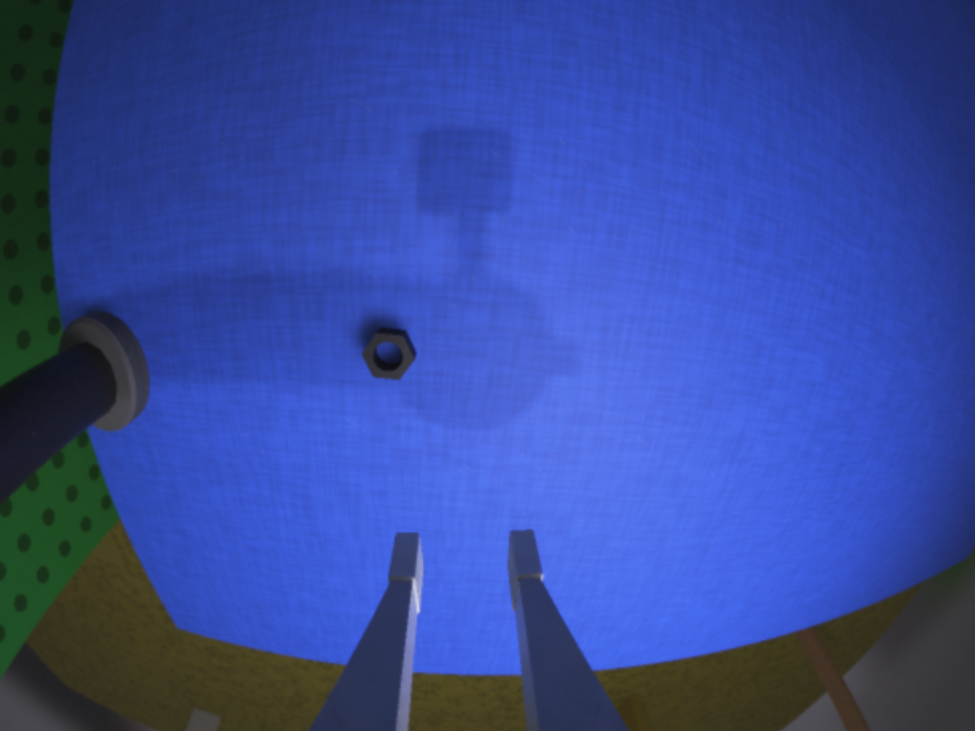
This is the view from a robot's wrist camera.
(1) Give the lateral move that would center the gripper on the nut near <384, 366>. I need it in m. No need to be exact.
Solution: left: 0.04 meters
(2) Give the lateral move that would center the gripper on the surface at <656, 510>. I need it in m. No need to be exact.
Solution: right: 0.15 meters
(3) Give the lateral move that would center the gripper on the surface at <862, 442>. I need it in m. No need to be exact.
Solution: right: 0.39 meters
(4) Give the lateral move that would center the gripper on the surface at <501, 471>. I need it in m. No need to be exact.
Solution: right: 0.03 meters
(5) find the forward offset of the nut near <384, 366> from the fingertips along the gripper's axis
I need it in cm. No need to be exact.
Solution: 13 centimeters
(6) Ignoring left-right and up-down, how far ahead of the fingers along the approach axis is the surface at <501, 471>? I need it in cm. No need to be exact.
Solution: 14 centimeters
